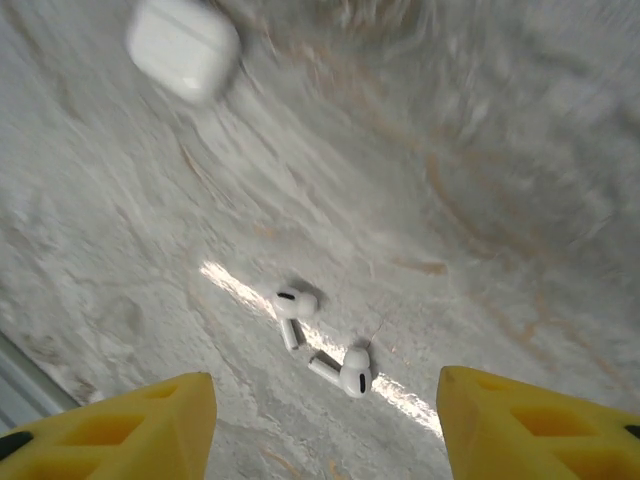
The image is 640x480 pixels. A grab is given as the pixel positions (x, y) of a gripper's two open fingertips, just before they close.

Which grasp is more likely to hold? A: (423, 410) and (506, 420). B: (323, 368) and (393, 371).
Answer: B

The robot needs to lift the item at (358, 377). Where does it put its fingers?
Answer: [[322, 366], [394, 368]]

